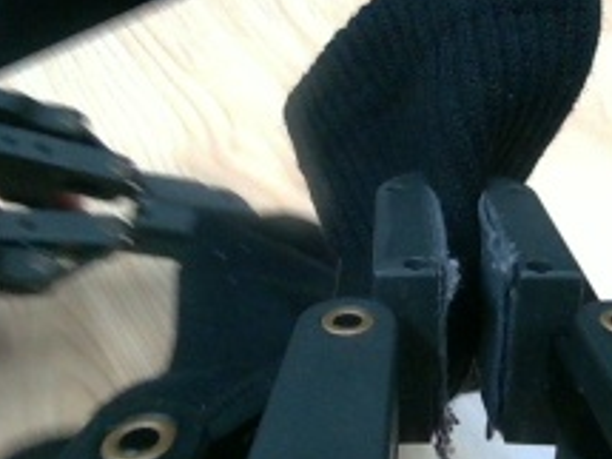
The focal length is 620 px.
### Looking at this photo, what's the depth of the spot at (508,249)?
About 8.0 cm

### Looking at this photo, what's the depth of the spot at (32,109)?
About 21.9 cm

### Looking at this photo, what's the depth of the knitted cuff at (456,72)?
About 10.0 cm

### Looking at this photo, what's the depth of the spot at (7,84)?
About 45.3 cm

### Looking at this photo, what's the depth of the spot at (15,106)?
About 21.5 cm

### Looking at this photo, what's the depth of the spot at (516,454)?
About 20.7 cm

